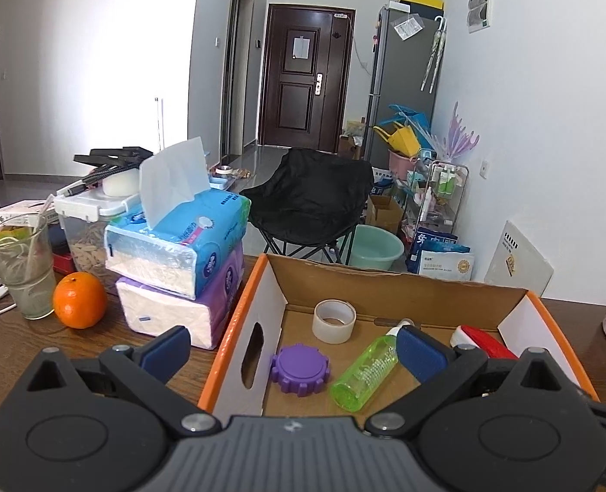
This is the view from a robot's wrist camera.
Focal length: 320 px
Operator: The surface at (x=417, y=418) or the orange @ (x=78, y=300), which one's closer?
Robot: surface at (x=417, y=418)
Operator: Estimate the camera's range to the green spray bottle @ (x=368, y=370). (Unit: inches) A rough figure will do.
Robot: 10
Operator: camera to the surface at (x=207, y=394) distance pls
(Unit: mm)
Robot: 178
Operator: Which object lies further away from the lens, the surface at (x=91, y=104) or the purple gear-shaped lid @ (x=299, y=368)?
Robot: surface at (x=91, y=104)
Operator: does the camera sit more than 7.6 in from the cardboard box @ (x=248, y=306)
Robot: Yes.
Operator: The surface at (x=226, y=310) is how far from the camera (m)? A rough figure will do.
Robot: 0.33
